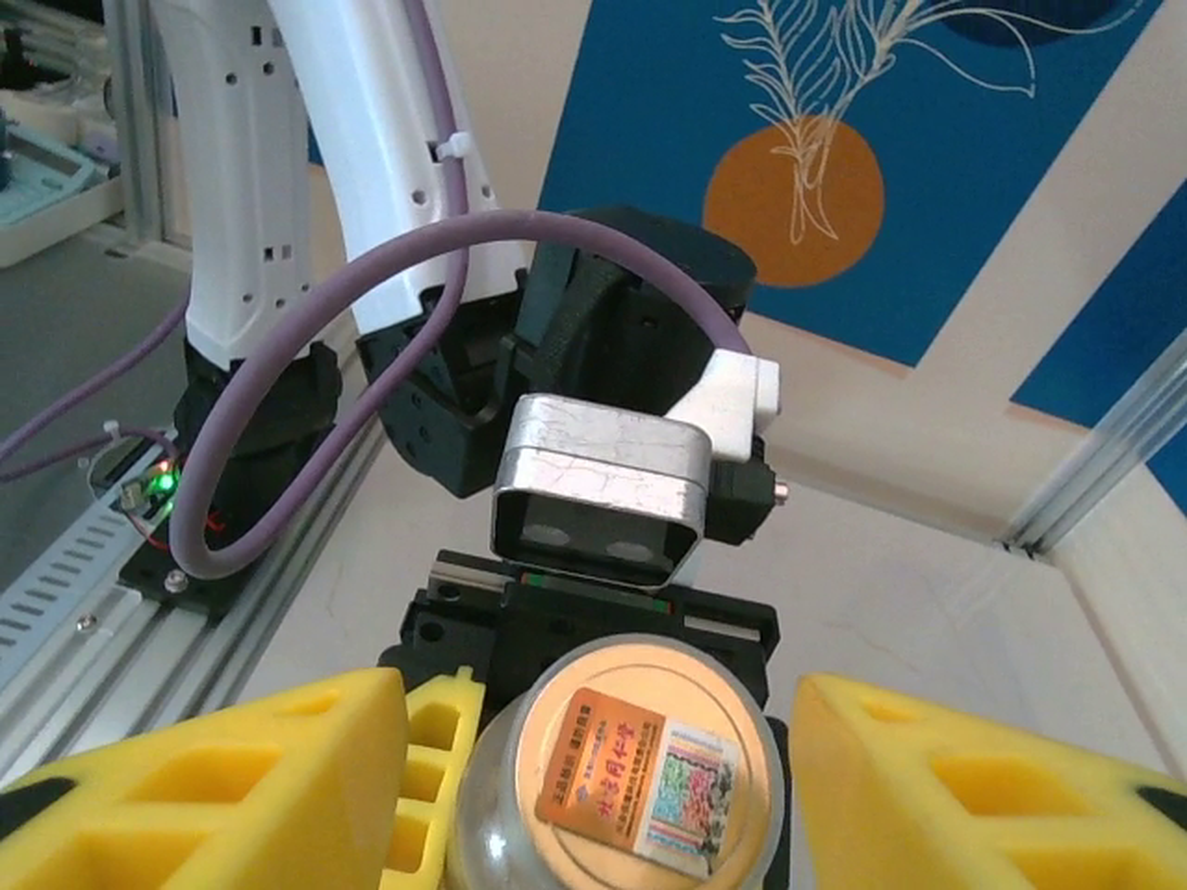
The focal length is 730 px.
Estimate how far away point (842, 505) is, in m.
0.74
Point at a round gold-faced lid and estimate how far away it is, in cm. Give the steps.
Position in the image: (650, 768)
Endpoints: (516, 762), (778, 762)
Span in the image = 778 - 516 = 262 px
Physical span: about 3.8 cm
Depth = focal length * physical span / span in the image = 730 * 3.8 / 262 = 10.6 cm
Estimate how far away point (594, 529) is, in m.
0.14
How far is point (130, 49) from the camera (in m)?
0.62
